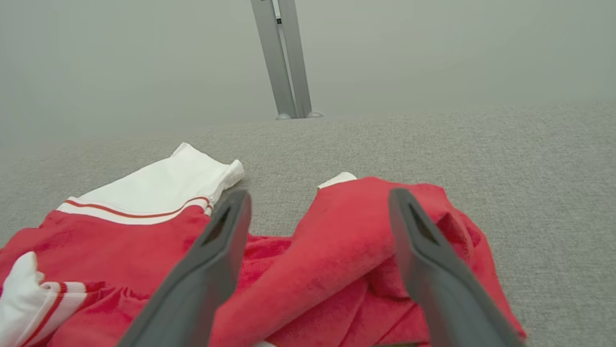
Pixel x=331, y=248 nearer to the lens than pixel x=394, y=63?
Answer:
yes
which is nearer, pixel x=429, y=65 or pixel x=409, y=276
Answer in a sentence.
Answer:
That would be pixel x=409, y=276.
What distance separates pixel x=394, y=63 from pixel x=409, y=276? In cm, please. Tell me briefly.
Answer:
Just about 63.0 centimeters.
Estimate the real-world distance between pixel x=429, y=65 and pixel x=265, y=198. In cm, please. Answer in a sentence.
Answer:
It's about 50.0 centimeters.
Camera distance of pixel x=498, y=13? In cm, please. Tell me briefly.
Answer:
57.7 centimeters from the camera.
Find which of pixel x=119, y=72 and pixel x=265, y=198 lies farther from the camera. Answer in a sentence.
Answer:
That's pixel x=119, y=72.
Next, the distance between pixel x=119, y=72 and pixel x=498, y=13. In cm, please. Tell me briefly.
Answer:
Looks like 76.1 centimeters.
